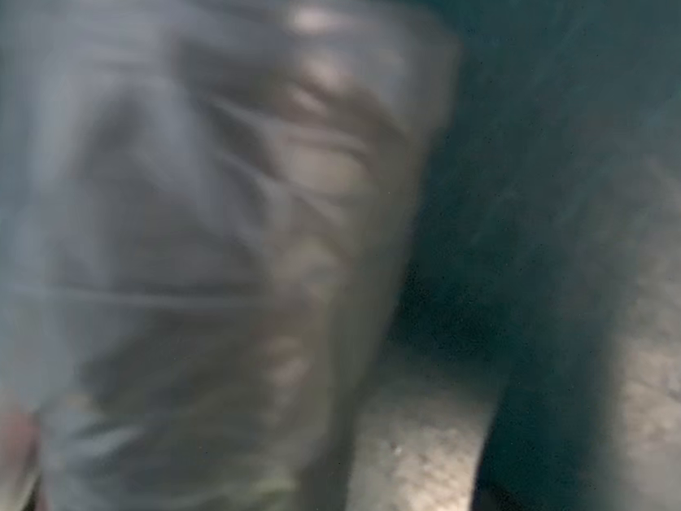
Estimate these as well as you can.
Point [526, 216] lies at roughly 9.2 centimeters from the camera.
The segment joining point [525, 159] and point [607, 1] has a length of 2.2 centimeters.
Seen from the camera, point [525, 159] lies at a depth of 9.0 centimeters.
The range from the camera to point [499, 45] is 8.5 centimeters.
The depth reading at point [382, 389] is 10.3 centimeters.
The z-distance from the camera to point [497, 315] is 9.7 centimeters.
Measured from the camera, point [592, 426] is 10.0 centimeters away.
